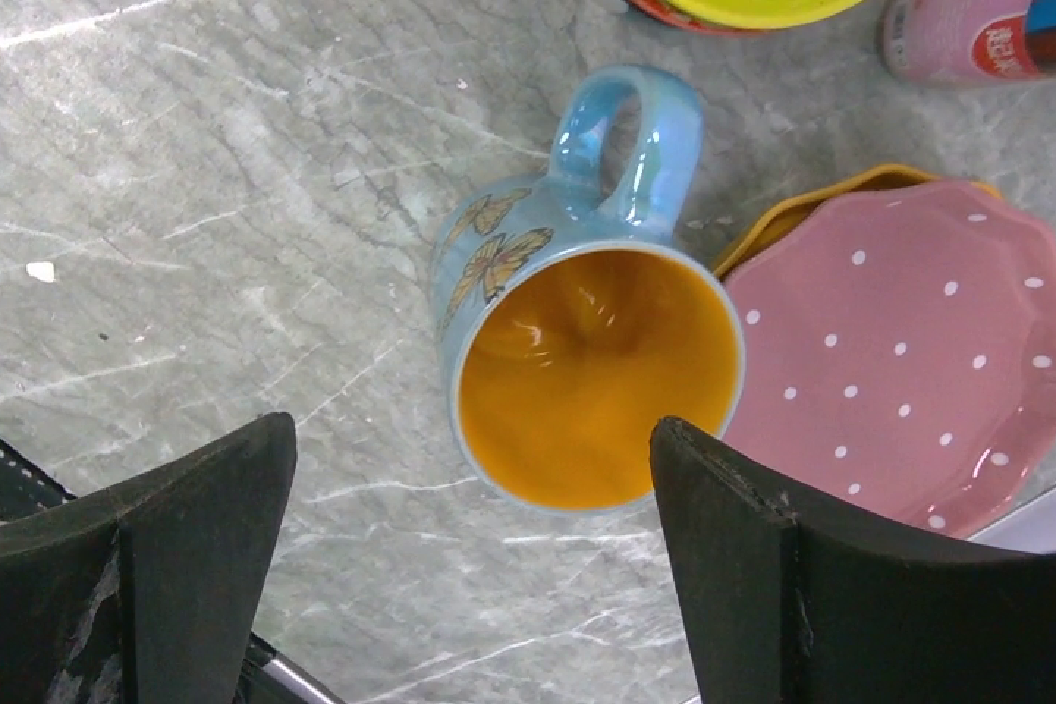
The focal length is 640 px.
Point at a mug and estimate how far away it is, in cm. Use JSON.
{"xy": [591, 341], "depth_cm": 27.5}
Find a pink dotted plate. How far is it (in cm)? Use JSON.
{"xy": [911, 308], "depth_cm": 28.6}
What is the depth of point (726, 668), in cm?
10.0
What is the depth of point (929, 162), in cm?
28.7
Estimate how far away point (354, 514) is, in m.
0.319
